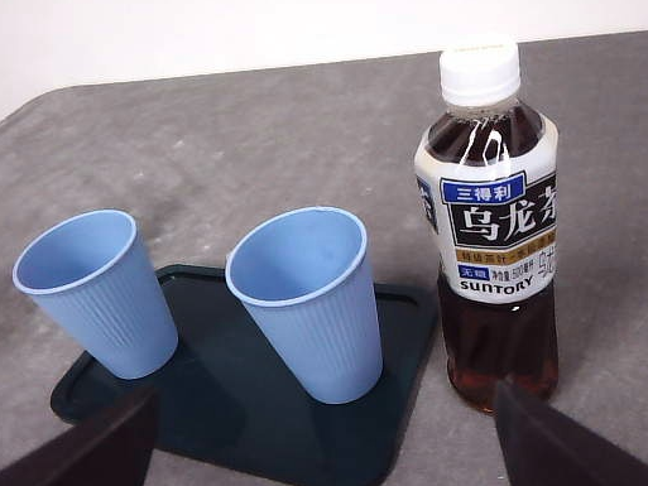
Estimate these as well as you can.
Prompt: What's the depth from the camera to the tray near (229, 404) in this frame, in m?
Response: Relative to the camera, the tray near (229, 404) sits at a depth of 0.382 m.

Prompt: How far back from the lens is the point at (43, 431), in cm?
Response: The range from the camera to the point at (43, 431) is 41.3 cm.

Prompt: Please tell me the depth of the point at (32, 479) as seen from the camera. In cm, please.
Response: The point at (32, 479) is at a depth of 8.1 cm.

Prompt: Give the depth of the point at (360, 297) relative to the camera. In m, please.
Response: Relative to the camera, the point at (360, 297) sits at a depth of 0.312 m.

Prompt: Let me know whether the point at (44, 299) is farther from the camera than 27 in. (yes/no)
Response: no

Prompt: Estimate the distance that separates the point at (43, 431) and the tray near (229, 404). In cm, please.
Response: From the point at (43, 431) to the tray near (229, 404) it is 14.6 cm.

